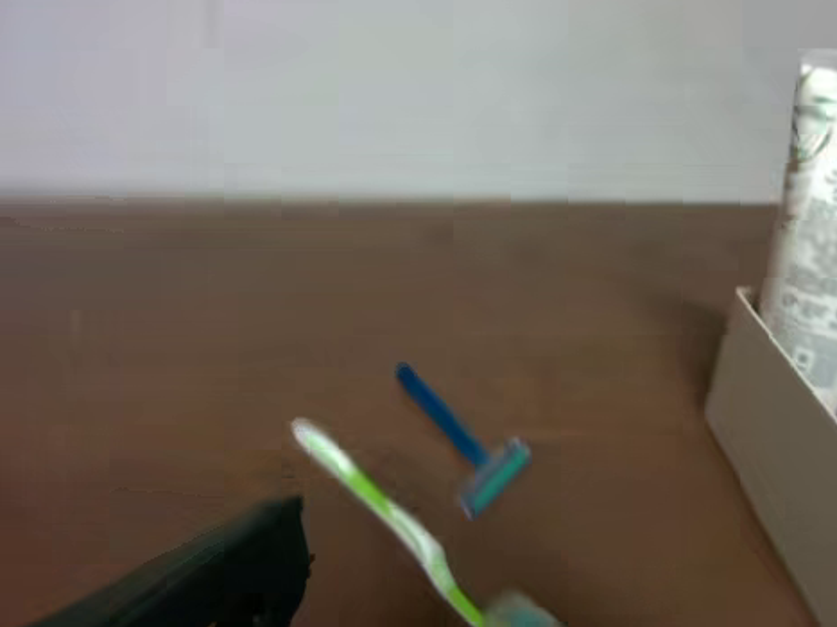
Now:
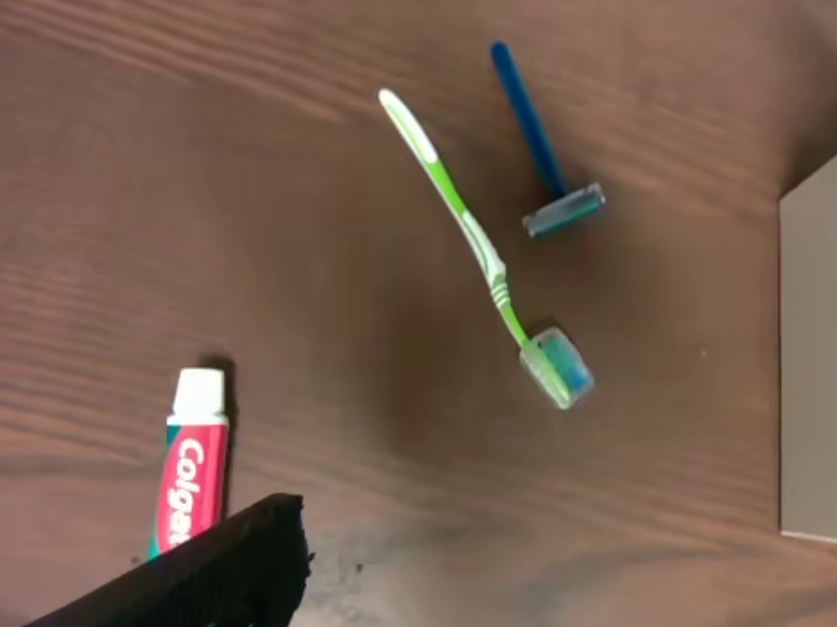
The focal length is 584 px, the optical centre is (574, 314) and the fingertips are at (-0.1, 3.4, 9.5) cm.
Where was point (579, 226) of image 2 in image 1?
[514, 488]
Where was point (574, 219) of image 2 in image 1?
[505, 480]
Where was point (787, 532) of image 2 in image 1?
out of view
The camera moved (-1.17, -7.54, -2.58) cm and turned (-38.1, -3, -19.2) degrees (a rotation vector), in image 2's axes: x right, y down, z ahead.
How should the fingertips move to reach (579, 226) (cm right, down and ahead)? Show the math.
Same point in image 1: (514, 488)
Lens distortion: small
Corrected for the turn = (514, 488) rotated by (38.1, 3, 19.2) degrees = (556, 65)
Shift in y = 65 - 226 = -161 px
Pixels from centre = 65 - 314 = -249 px
Depth = (focal length * move down - pixels from centre * move ahead) / shift = (584 * (-7.54) - (-249) * (-2.58)) / (-161) = (-4403.36 - 642.42) / (-161) = -5045.78 / (-161) = 31.3 cm
Right of the camera = (x - centre x) * depth / focal length = (579 - 574) * 31.3 / 584 = 0.3 cm
Down from the camera = (y - centre y) * depth / focal length = (226 - 314) * 31.3 / 584 = -4.7 cm
Offset = (right, down, depth) - fingertips = (0.3, -4.7, 31.3) - (-0.1, 3.4, 9.5) = (0.4, -8.1, 21.8) cm
Between the fingers? no
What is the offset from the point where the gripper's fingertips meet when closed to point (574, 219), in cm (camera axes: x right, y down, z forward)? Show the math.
Same point in image 1: (505, 480)
Lens distortion: small
Corrected for the turn = (505, 480) rotated by (38.1, 3, 19.2) degrees = (550, 54)
Shift in y = 54 - 219 = -165 px
Pixels from centre = 54 - 314 = -260 px
Depth = (focal length * move down - pixels from centre * move ahead) / shift = (584 * (-7.54) - (-260) * (-2.58)) / (-165) = (-4403.36 - 670.8) / (-165) = -5074.16 / (-165) = 30.8 cm
Right of the camera = (x - centre x) * depth / focal length = (574 - 574) * 30.8 / 584 = 0.0 cm
Down from the camera = (y - centre y) * depth / focal length = (219 - 314) * 30.8 / 584 = -5.0 cm
Offset = (right, down, depth) - fingertips = (0.0, -5.0, 30.8) - (-0.1, 3.4, 9.5) = (0.1, -8.4, 21.3) cm
Between the fingers? no
